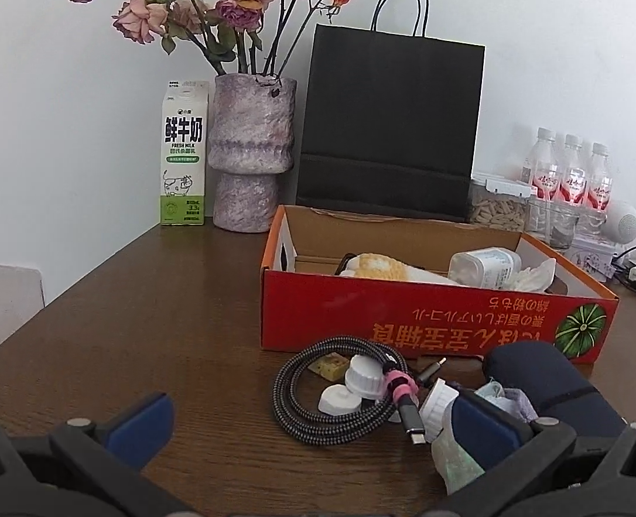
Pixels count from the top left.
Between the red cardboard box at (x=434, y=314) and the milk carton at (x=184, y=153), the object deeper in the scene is the milk carton.
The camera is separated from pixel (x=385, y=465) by 0.236 m.
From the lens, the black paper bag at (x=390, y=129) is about 0.611 m away.
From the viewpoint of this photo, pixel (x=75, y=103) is 0.717 m away.
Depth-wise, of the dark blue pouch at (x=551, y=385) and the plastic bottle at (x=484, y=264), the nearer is the dark blue pouch.
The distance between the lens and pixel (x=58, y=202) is 0.779 m.
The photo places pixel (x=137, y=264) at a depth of 0.507 m.
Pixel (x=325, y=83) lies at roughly 0.598 m from the camera.
